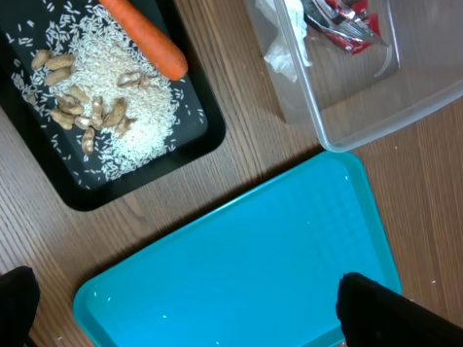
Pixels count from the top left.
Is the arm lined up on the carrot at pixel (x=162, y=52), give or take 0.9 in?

No

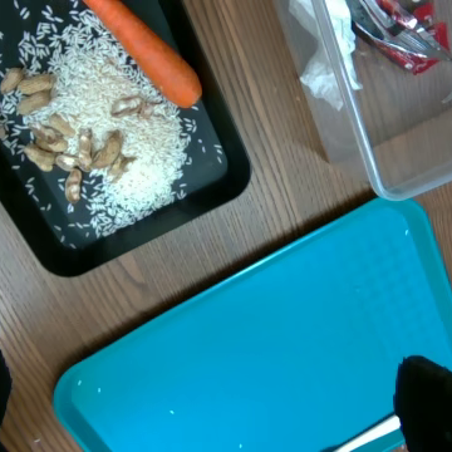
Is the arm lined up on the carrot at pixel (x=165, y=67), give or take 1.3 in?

No

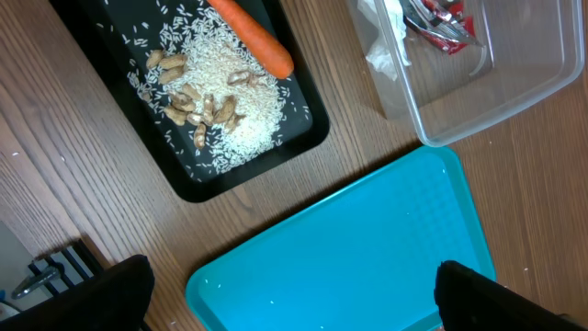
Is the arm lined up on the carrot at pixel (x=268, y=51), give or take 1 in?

No

